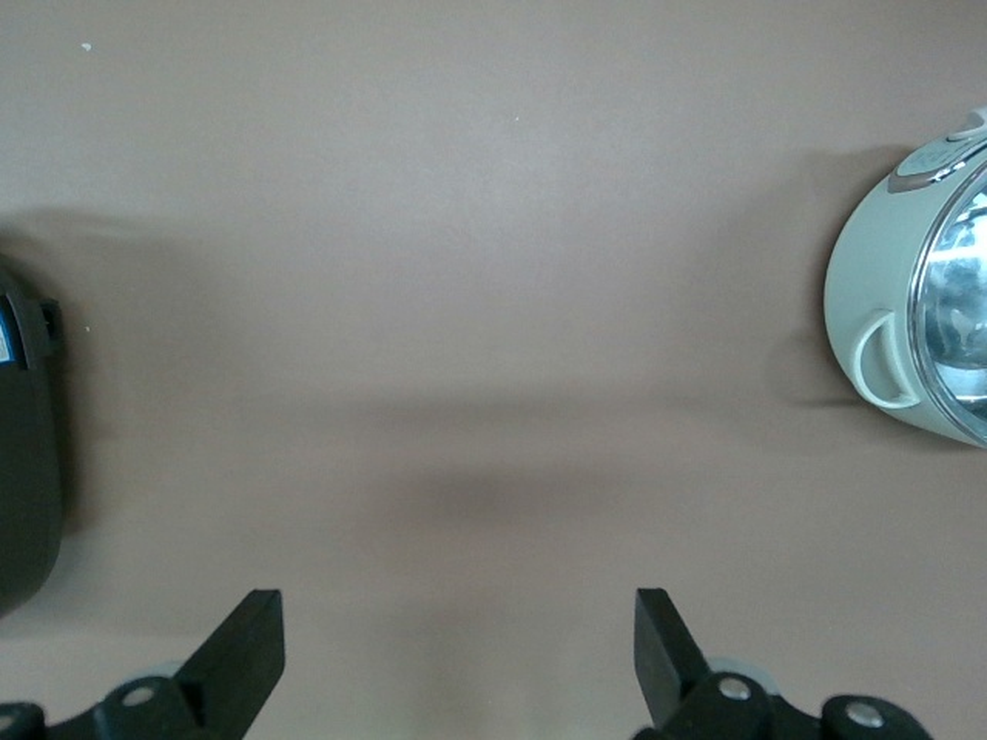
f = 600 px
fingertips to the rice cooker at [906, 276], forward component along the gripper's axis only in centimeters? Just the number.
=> 25.7
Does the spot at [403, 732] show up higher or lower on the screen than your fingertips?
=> lower
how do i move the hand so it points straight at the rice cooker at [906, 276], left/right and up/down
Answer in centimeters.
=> right by 29.2, up by 10.9
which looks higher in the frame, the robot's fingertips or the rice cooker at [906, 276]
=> the rice cooker at [906, 276]
